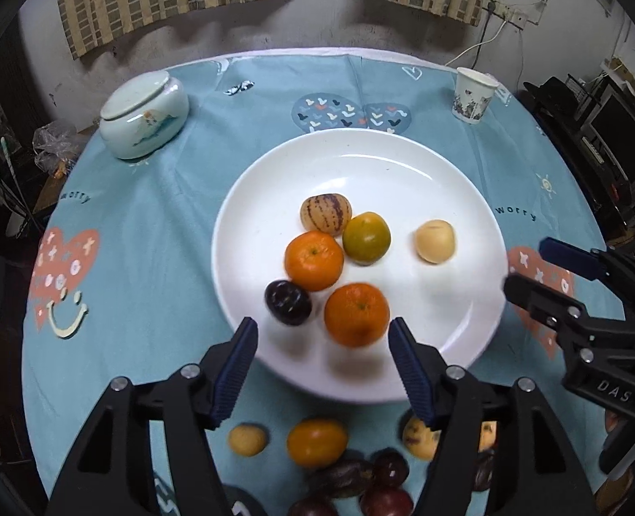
Input: what depth is the white plate located at (406, 164) at
Output: approx. 25.1 cm
Input: what depth is the green-orange citrus located at (366, 238) at
Output: approx. 19.0 cm
Input: what depth is the striped fruit located at (326, 212) at
Output: approx. 19.4 cm
Input: what depth is the dark plum located at (288, 303) at
Output: approx. 17.1 cm
Input: what depth is the cloth located at (153, 223) at
Output: approx. 22.7 cm
Input: what depth is point (294, 232) at
Output: approx. 22.7 cm
